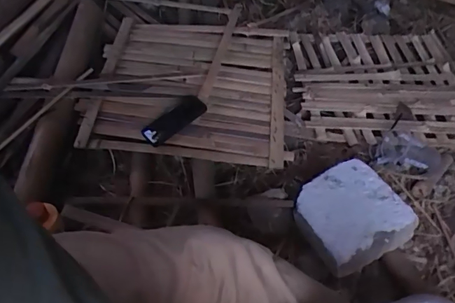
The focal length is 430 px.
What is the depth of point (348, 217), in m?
0.851
